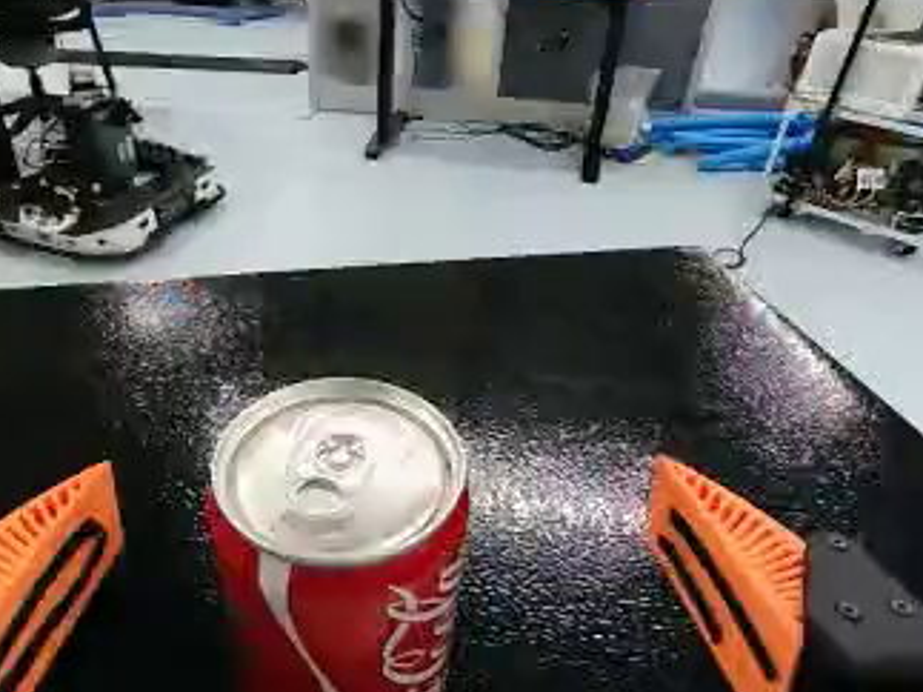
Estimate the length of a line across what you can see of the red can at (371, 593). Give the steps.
Actual size ≈ 4.8 cm
Edge pixels: (224, 593), (455, 593)
Size in the image = 455 - 224 = 231 px
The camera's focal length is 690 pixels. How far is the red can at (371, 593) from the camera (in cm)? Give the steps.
Depth = focal length * actual size / size in the image = 690 * 4.8 / 231 = 14.3 cm
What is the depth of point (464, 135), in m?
3.081
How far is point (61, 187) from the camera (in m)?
2.059
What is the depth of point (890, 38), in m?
2.235
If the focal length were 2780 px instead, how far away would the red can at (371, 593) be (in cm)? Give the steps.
Depth = focal length * actual size / size in the image = 2780 * 4.8 / 231 = 57.8 cm
